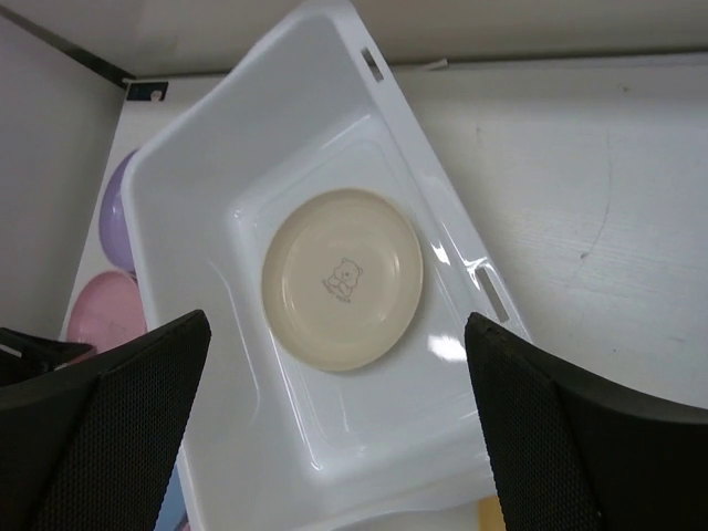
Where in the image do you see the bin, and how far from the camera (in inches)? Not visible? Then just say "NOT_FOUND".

(200,221), 21.5 inches

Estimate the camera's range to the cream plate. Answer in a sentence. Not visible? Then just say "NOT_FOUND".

The estimated depth of the cream plate from the camera is 19.4 inches.

